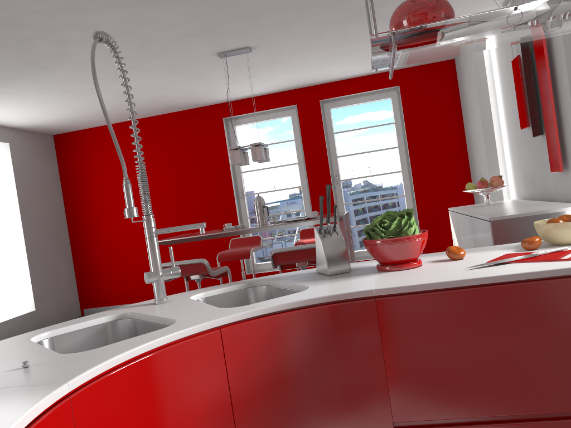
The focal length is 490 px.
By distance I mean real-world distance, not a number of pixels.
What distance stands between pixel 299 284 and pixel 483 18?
102 centimetres

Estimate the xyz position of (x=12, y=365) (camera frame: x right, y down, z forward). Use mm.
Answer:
(-639, 356, 1157)

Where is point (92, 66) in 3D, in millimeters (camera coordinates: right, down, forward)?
(-588, -452, 1511)

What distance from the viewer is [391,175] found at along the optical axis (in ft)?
20.7

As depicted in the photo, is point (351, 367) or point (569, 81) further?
point (569, 81)

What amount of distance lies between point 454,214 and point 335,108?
2423 mm

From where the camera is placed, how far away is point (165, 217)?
22.2ft

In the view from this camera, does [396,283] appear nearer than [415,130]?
Yes

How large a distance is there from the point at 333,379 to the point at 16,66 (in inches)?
154

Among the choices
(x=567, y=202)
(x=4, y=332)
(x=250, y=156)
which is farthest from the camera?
(x=250, y=156)

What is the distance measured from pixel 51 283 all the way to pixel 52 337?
555 cm

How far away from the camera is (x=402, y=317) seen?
1.42m

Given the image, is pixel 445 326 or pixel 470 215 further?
pixel 470 215

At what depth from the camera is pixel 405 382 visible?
1.43 meters

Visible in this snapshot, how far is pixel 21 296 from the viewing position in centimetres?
619

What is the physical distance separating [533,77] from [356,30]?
153cm

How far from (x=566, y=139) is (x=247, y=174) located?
13.2ft

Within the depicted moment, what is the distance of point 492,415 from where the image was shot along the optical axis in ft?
4.56

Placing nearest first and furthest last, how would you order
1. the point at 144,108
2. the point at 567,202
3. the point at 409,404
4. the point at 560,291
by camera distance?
the point at 560,291 → the point at 409,404 → the point at 567,202 → the point at 144,108

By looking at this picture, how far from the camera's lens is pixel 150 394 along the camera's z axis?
46.4 inches

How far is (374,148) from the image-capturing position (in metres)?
6.33

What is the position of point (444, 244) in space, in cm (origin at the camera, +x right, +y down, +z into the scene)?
(197, 38, 612)

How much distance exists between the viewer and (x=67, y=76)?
450 cm
